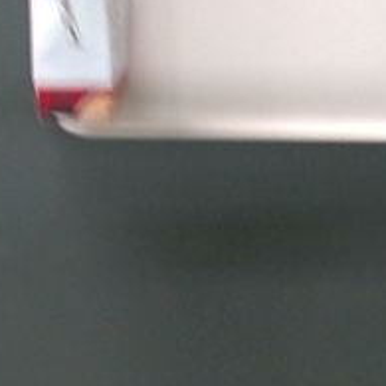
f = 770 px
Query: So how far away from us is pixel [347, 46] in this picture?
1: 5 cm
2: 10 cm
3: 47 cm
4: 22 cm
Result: 3
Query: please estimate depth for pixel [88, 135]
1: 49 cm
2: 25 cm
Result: 1
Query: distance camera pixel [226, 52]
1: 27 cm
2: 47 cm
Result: 2
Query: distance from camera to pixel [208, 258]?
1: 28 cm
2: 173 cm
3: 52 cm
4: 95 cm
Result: 3
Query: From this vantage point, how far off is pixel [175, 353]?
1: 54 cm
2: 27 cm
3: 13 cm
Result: 1
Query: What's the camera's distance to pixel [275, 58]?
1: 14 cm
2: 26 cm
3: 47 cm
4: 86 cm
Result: 3
